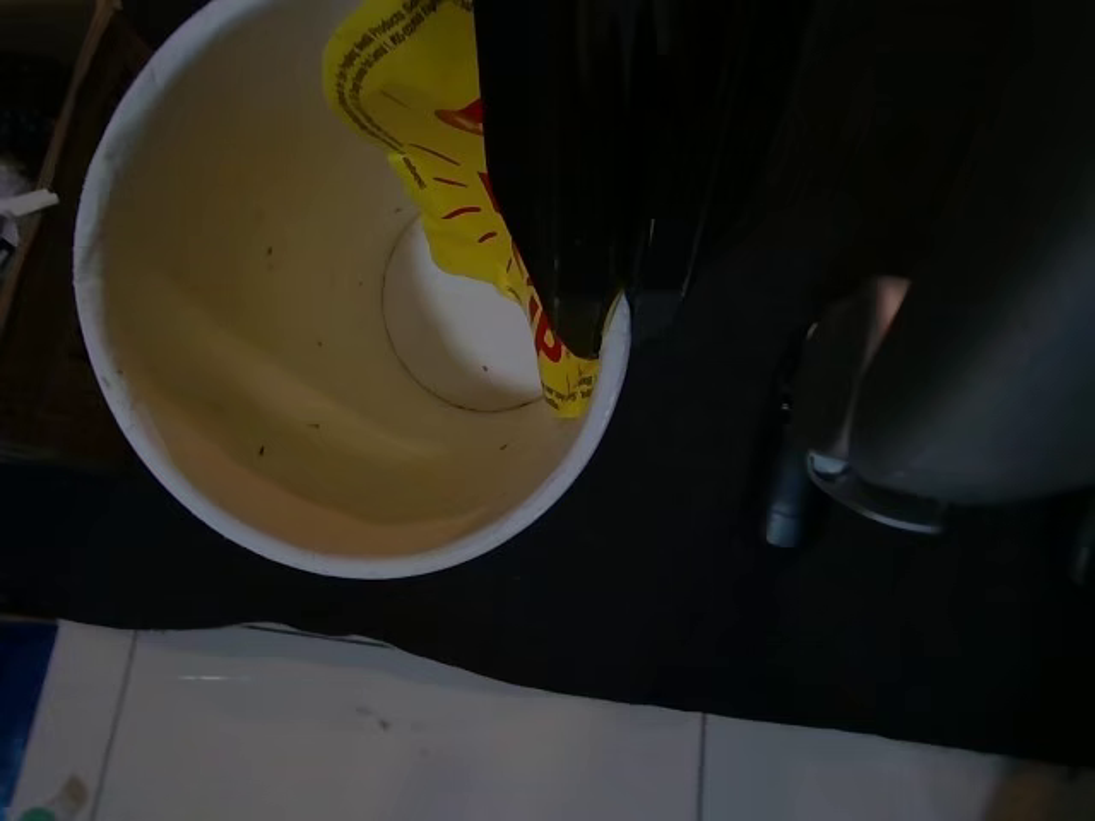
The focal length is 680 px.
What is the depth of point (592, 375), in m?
0.098
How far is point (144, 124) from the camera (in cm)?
9.2
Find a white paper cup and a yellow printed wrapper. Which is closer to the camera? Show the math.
White paper cup: pixel (242, 223), depth ≈ 12.4 cm
Yellow printed wrapper: pixel (401, 72), depth ≈ 8.7 cm
Comparison: 8.7 < 12.4
Closer: yellow printed wrapper
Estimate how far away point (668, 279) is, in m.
0.076
